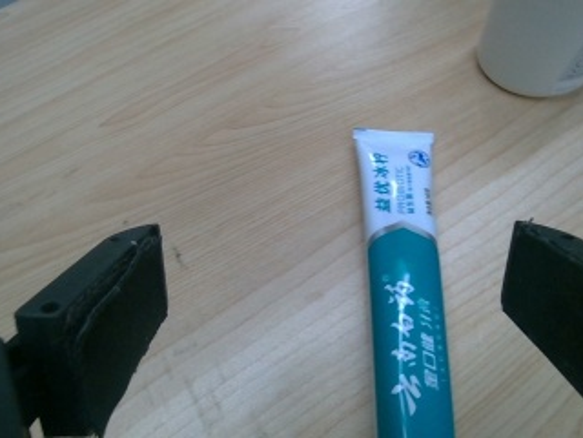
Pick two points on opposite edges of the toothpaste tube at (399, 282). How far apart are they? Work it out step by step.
Actual span ≈ 3.4 cm
Edge pixels: (369, 285), (442, 280)
Span in the image = sqrt((442 - 369)^2 + (285 - 280)^2) = 73 px
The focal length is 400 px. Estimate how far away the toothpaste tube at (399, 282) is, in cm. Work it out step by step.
Distance = focal length * actual span / span in the image = 400 * 3.4 / 73 = 18.6 cm
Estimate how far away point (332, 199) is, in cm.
22.5
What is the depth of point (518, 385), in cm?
17.3
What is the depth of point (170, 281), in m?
0.214
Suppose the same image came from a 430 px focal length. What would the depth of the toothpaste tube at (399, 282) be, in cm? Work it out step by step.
Distance = focal length * actual span / span in the image = 430 * 3.4 / 73 = 20.0 cm
